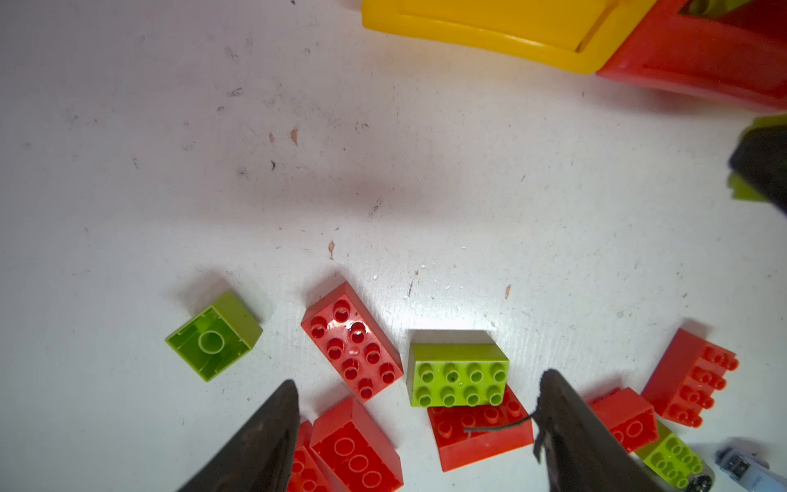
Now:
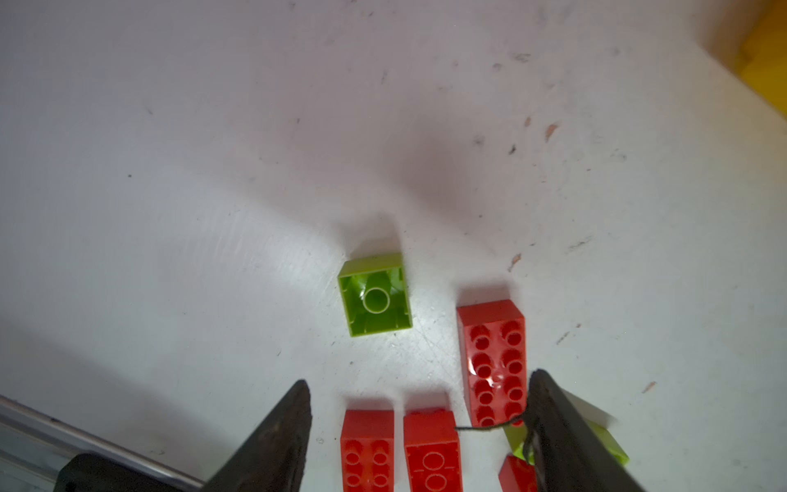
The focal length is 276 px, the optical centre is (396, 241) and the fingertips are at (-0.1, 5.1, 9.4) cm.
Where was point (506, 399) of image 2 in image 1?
[372, 366]
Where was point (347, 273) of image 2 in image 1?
[174, 332]
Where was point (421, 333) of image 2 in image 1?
[292, 345]
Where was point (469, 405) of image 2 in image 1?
[349, 385]
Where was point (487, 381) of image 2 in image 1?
[349, 358]
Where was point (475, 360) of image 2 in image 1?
[327, 347]
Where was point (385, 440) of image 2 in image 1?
[297, 450]
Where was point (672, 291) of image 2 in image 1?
[475, 207]
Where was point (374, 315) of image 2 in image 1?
[218, 354]
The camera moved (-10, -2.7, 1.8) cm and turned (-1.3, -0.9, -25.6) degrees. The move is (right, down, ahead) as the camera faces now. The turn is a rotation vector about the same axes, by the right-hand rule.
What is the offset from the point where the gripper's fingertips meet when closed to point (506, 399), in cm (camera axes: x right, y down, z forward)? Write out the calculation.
In image 1: (372, 366)
Lens distortion: small
With the camera's turn undone = (372, 366) rotated by (1.3, 0.9, 25.6) degrees = (327, 337)
Disparity in x = 327 - 506 = -179 px
Pixels from centre = 327 - 396 = -69 px
Depth = (focal length * move right - pixels from centre * move ahead) / disparity = (276 * (-10) - (-69) * 1.8) / (-179) = (-2760 - (-124.2)) / (-179) = -2635.8 / (-179) = 14.7 cm
Right of the camera ≈ 5.9 cm
Down from the camera ≈ 7.9 cm
Offset = (right, down, depth) - fingertips = (5.9, 7.9, 14.7) - (-0.1, 5.1, 9.4) = (6.0, 2.8, 5.3) cm
Between the fingers? no
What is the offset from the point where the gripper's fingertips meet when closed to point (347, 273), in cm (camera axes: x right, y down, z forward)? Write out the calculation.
In image 1: (174, 332)
Lens distortion: small
With the camera's turn undone = (174, 332) rotated by (1.3, 0.9, 25.6) degrees = (166, 222)
Disparity in x = 166 - 347 = -181 px
Pixels from centre = 166 - 396 = -230 px
Depth = (focal length * move right - pixels from centre * move ahead) / disparity = (276 * (-10) - (-230) * 1.8) / (-181) = (-2760 - (-414)) / (-181) = -2346 / (-181) = 13.0 cm
Right of the camera = (x - centre x) * depth / focal length = (347 - 396) * 13.0 / 276 = -2.3 cm
Down from the camera = (y - centre y) * depth / focal length = (273 - 241) * 13.0 / 276 = 1.5 cm
Offset = (right, down, depth) - fingertips = (-2.3, 1.5, 13.0) - (-0.1, 5.1, 9.4) = (-2.2, -3.6, 3.6) cm
Between the fingers? no
